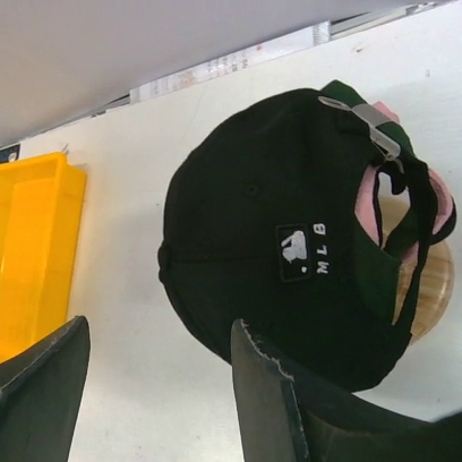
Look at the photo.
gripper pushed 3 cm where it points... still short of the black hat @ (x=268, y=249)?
yes

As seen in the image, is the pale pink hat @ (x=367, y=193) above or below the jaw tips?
above

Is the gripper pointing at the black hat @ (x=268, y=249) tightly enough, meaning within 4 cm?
no

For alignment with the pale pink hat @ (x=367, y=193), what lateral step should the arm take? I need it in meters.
0.103 m right

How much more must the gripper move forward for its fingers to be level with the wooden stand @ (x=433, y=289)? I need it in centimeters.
15.3 cm

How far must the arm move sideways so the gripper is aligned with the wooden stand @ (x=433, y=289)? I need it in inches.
8.9 in right

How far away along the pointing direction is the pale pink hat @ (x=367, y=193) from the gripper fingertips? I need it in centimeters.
9.7 cm

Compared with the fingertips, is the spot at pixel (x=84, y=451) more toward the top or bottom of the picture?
bottom

